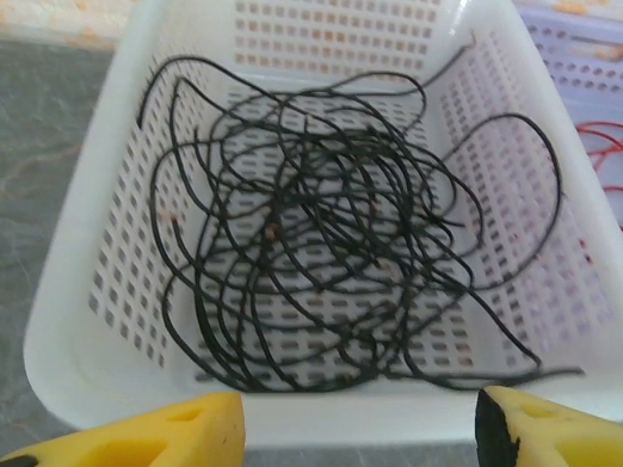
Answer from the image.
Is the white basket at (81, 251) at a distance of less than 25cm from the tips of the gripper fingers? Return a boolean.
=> True
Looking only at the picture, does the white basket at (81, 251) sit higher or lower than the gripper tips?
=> Higher
